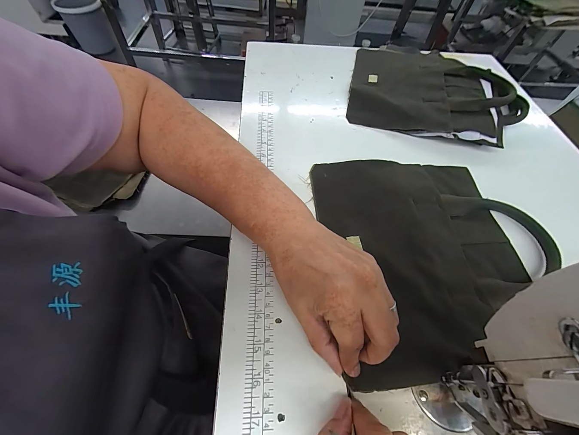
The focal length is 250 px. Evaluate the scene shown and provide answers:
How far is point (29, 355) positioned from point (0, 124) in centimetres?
14.5

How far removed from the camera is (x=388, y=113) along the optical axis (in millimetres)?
394

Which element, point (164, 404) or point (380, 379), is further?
point (164, 404)

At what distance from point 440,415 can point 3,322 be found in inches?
12.09

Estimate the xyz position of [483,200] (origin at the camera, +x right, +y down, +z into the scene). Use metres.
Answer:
(0.239, -0.020, 0.308)

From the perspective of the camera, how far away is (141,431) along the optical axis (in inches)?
10.25

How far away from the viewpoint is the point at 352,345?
0.592 ft

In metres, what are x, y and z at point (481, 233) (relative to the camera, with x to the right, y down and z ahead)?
(0.225, 0.019, 0.293)

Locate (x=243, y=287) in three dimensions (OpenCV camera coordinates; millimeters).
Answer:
(-45, 69, 245)

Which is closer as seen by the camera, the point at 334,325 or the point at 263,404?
the point at 334,325

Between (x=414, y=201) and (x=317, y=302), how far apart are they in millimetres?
202

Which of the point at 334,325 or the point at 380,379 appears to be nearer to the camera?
the point at 334,325

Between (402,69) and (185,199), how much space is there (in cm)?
54.4

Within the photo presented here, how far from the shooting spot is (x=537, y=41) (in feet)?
5.99

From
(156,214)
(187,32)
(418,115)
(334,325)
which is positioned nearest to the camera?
(334,325)

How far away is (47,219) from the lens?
178mm

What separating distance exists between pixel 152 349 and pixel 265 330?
5.96 inches

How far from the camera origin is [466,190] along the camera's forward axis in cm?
32.8

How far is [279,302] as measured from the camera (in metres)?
0.24

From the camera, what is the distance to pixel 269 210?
8.39 inches

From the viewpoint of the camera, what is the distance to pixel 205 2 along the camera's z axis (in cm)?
200.1

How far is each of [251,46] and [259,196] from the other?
45.2cm

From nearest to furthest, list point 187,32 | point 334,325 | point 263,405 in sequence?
point 334,325
point 263,405
point 187,32
